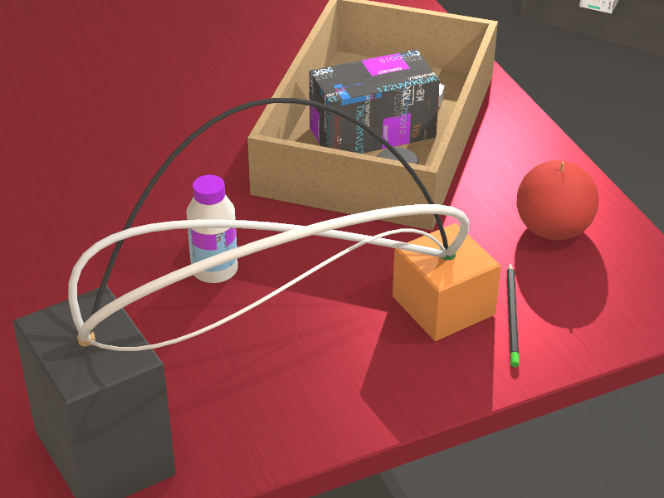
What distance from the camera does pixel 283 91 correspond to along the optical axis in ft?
4.833

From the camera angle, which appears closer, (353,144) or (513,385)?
(513,385)

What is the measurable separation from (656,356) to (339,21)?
1.953 ft

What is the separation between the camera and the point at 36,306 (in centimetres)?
132.6

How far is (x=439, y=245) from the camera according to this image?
126.3 cm

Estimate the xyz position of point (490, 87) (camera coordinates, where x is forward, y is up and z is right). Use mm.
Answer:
(1612, 190, 186)

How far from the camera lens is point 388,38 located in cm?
163.2

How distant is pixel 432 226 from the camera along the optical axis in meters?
1.411

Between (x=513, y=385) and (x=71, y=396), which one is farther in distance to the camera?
(x=513, y=385)

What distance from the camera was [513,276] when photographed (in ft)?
4.428

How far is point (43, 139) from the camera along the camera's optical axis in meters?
1.532

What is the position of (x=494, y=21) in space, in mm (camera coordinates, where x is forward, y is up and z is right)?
(1581, 263, 188)

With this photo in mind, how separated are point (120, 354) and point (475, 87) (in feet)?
1.958

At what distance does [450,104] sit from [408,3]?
23.3 cm

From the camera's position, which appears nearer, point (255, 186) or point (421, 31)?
point (255, 186)

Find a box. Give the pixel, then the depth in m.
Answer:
[375, 100], 1.468 m

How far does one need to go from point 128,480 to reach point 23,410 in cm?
14.5

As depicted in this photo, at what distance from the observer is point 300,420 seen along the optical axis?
47.87 inches
